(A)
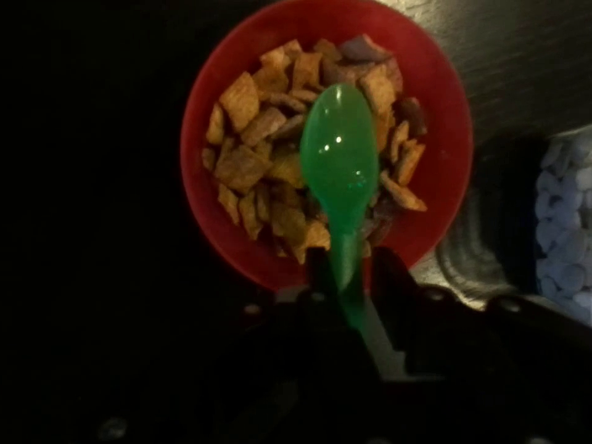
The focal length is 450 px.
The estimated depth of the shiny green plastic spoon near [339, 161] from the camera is 15 centimeters.
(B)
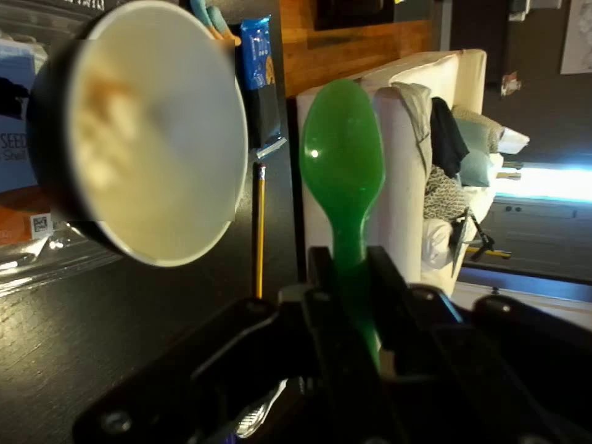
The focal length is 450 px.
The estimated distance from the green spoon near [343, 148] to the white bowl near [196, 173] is 12 centimeters.
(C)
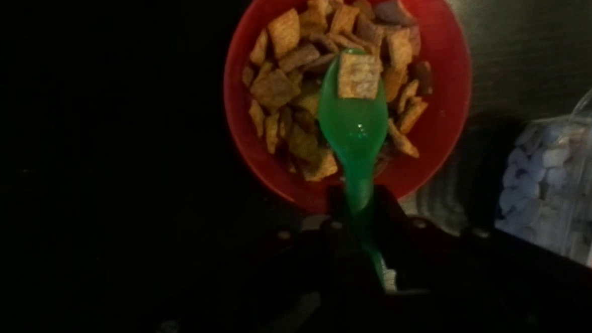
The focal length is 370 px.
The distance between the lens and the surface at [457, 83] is 18 centimeters.
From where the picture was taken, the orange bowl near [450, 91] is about 19 centimeters away.
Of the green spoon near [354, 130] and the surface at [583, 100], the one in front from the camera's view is the green spoon near [354, 130].
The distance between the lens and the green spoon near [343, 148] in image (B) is 15 centimeters.
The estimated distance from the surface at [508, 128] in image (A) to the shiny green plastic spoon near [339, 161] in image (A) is 14 centimeters.
